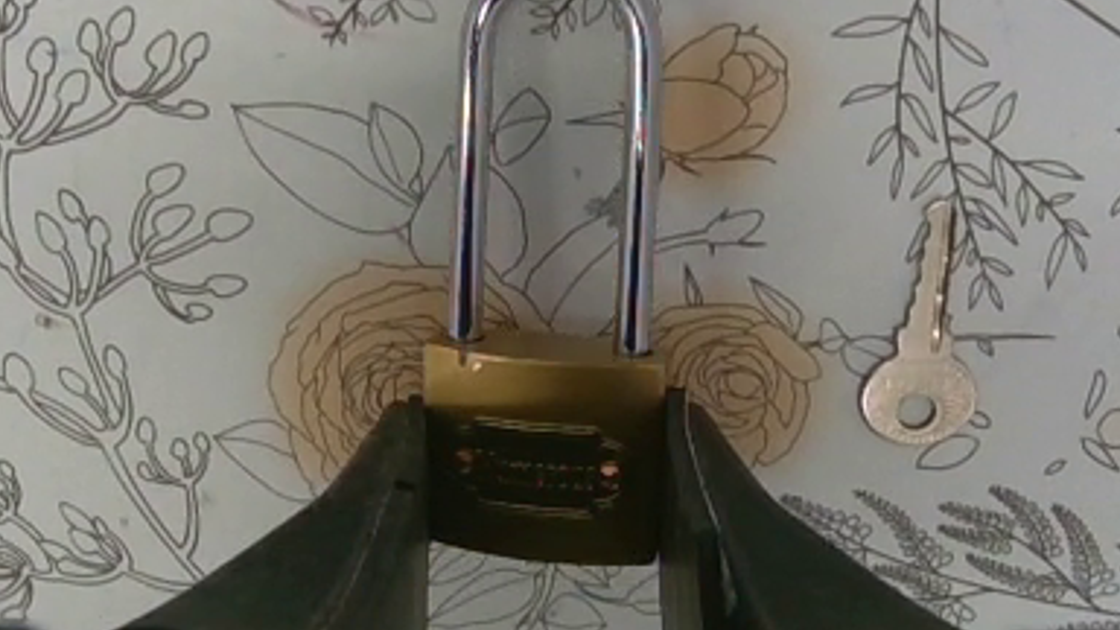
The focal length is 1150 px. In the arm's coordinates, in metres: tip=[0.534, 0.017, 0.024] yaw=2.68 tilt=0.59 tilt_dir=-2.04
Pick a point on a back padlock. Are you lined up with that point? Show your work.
Back padlock: at (543, 421)
Where the gripper would land: (556, 428)
Gap right in the image ≈ -0.001 m
Gap up in the image ≈ 0.005 m
Image right, in the arm's axes = (cos(yaw), sin(yaw)) = (cos(2.68), sin(2.68)) = (-0.895, 0.445)
Image up, in the arm's axes = (-sin(yaw), cos(yaw)) = (-0.445, -0.895)
Move = gap right · image right + gap up · image up = -0.001 · (-0.895, 0.445) + 0.005 · (-0.445, -0.895) = (-0.001, -0.005) m
New position = tip + move = (0.534, 0.017) + (-0.001, -0.005) = (0.533, 0.012) m
Length of the move = √((-0.001)² + (-0.005)²) = 0.005 m
Lined up (within 0.02 m)? 0.005 < 0.02, so yes
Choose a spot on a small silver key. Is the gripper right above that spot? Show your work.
Small silver key: at (920, 398)
Where the gripper would land: (556, 428)
Gap right in the image ≈ 0.050 m
Gap up in the image ≈ 0.001 m
Image right, in the arm's axes = (cos(yaw), sin(yaw)) = (cos(2.68), sin(2.68)) = (-0.895, 0.445)
Image up, in the arm's axes = (-sin(yaw), cos(yaw)) = (-0.445, -0.895)
Move = gap right · image right + gap up · image up = 0.050 · (-0.895, 0.445) + 0.001 · (-0.445, -0.895) = (-0.045, 0.021) m
New position = tip + move = (0.534, 0.017) + (-0.045, 0.021) = (0.489, 0.038) m
Length of the move = √((-0.045)² + 0.021²) = 0.050 m
Lined up (within 0.02 m)? 0.050 ≥ 0.02, so no
